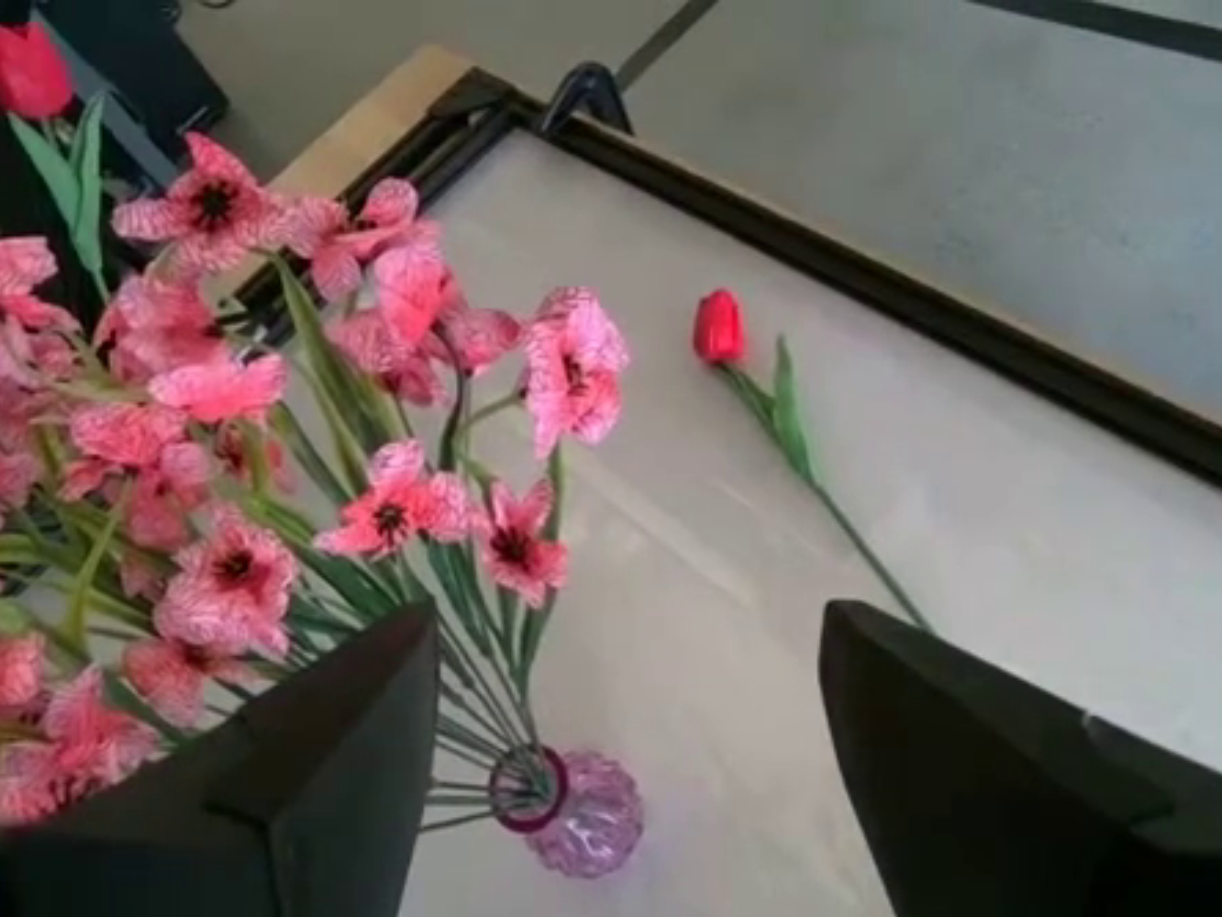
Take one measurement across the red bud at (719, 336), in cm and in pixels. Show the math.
Actual span: about 4.7 cm
Edge pixels: (719, 290), (719, 362)
Apparent span = 362 - 290 = 72 px
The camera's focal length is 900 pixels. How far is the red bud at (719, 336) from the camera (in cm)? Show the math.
Distance from the camera = focal length * actual span / apparent span = 900 * 4.7 / 72 = 58.8 cm
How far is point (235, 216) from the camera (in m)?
0.186
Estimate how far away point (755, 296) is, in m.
0.605
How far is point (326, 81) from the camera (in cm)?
248.2
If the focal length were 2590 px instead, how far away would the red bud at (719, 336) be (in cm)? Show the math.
Distance from the camera = focal length * actual span / apparent span = 2590 * 4.7 / 72 = 169.1 cm
